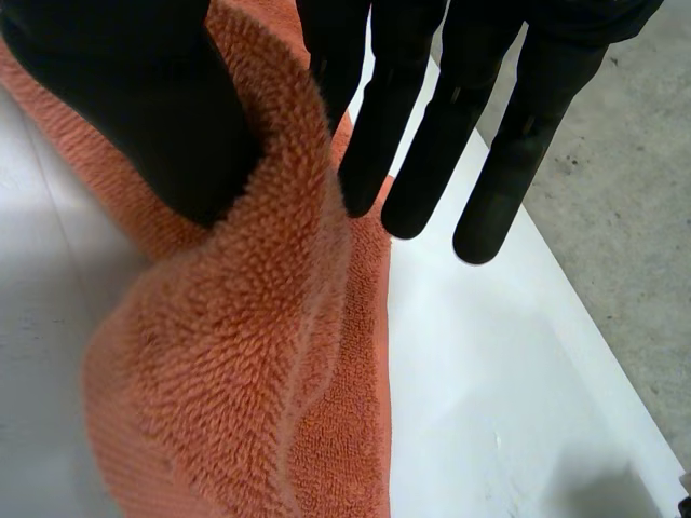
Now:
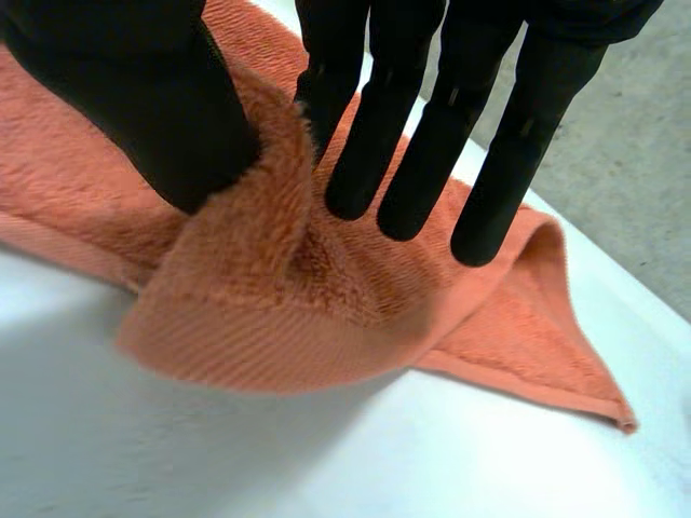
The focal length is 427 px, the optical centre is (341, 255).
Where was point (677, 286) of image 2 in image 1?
[633, 348]
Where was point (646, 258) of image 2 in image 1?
[613, 313]
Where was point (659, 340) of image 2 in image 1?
[581, 390]
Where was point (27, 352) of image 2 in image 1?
out of view
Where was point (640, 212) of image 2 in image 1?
[623, 268]
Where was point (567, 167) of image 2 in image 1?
[569, 204]
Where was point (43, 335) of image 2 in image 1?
out of view
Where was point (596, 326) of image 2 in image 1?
[516, 360]
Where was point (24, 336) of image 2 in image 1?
out of view
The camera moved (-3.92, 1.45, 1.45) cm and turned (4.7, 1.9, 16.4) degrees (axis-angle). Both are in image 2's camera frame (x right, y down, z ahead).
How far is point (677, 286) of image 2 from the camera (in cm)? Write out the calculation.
In image 1: (633, 348)
Lens distortion: small
Corrected for the turn = (633, 348) rotated by (-4.7, -1.9, -16.4) degrees = (635, 298)
Parallax in x = 635 - 677 = -42 px
Pixels from centre = 635 - 341 = 294 px
Depth = (focal length × move right - pixels from centre × move ahead) / parallax = (427 × (-3.92) - 294 × 1.45) / (-42) = (-1673.84 - 426.3) / (-42) = -2100.14 / (-42) = 50.0 cm
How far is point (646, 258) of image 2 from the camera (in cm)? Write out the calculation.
In image 1: (613, 313)
Lens distortion: small
Corrected for the turn = (613, 313) rotated by (-4.7, -1.9, -16.4) degrees = (606, 270)
Parallax in x = 606 - 646 = -40 px
Pixels from centre = 606 - 341 = 265 px
Depth = (focal length × move right - pixels from centre × move ahead) / parallax = (427 × (-3.92) - 265 × 1.45) / (-40) = (-1673.84 - 384.25) / (-40) = -2058.09 / (-40) = 51.5 cm
